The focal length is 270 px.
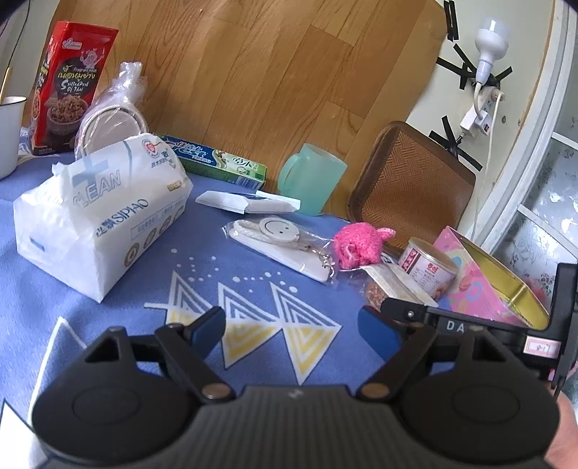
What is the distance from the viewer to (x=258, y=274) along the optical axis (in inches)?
8.68

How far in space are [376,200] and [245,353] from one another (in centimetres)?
44.4

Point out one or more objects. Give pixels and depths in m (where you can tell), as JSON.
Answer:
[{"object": "blue tablecloth", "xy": [217, 274], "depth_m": 0.198}, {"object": "green mug", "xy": [313, 177], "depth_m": 0.389}, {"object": "toothpaste box", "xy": [220, 162], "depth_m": 0.380}, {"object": "red snack bag", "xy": [69, 90]}, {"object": "pink knitted toy", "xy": [356, 245], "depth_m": 0.275}, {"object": "bagged smiley keychain", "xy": [282, 245], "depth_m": 0.261}]

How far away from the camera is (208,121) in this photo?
1.307ft

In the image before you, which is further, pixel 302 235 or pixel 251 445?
pixel 302 235

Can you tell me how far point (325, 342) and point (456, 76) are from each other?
606 millimetres

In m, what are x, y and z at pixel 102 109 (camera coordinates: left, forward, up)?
(0.207, 0.204, 0.149)

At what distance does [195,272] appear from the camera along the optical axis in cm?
18.8

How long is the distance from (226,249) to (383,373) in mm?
188

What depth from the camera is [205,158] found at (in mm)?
370

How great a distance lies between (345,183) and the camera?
0.507 meters

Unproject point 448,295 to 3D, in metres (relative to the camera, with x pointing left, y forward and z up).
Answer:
(-0.226, 0.346, -0.070)

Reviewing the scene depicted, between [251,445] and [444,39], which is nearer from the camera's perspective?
[251,445]

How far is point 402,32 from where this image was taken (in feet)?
1.150

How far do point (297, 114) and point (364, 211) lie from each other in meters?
0.228

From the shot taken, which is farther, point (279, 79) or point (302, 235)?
point (279, 79)

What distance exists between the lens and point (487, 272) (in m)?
0.495

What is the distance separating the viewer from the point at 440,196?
0.550m
